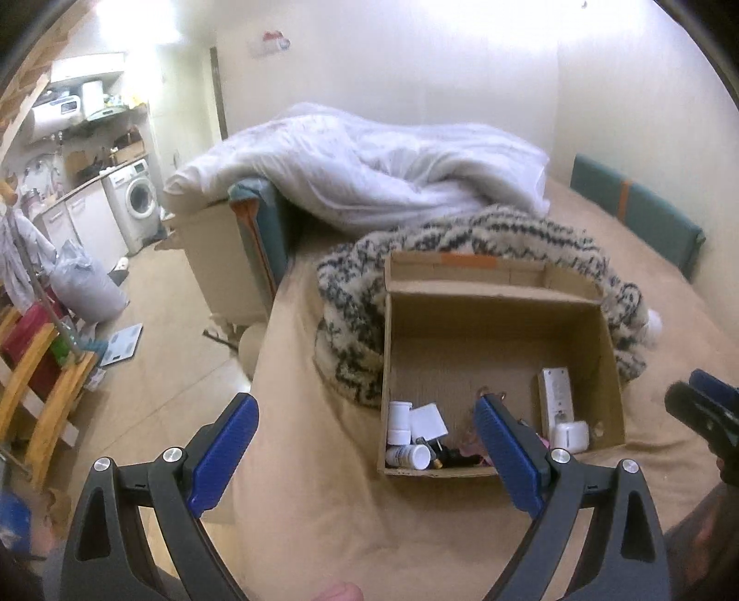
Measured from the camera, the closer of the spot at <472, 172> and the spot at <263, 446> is the spot at <263, 446>.
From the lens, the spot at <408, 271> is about 47 cm away.
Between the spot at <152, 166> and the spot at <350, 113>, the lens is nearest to the spot at <350, 113>.
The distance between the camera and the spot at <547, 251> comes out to 48 cm.
